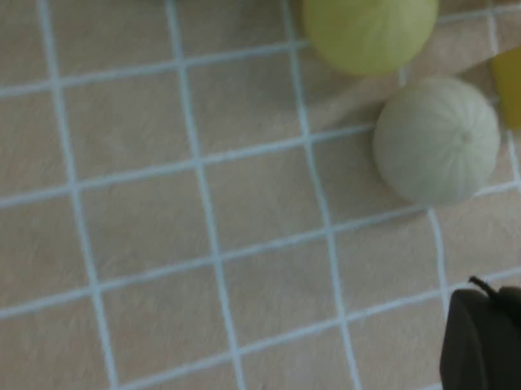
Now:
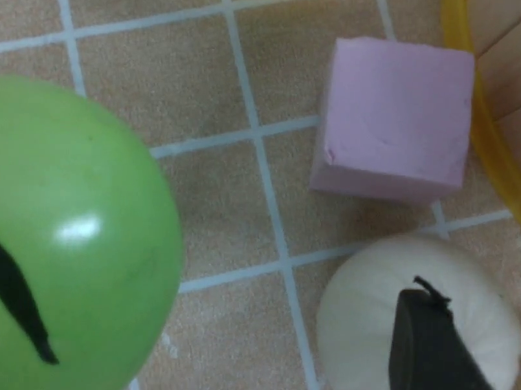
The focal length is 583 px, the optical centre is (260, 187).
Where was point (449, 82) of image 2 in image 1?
out of view
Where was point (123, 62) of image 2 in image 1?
out of view
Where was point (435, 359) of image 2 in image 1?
on the gripper
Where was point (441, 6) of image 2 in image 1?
out of view
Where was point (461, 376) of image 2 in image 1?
on the gripper
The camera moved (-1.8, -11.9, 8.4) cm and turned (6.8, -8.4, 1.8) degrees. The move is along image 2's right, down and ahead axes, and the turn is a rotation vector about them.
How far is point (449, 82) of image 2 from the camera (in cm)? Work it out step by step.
In image 1: out of view, so can't triangulate
Depth: about 14.8 cm
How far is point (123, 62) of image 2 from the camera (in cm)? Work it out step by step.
In image 1: out of view, so can't triangulate
Depth: about 17.8 cm
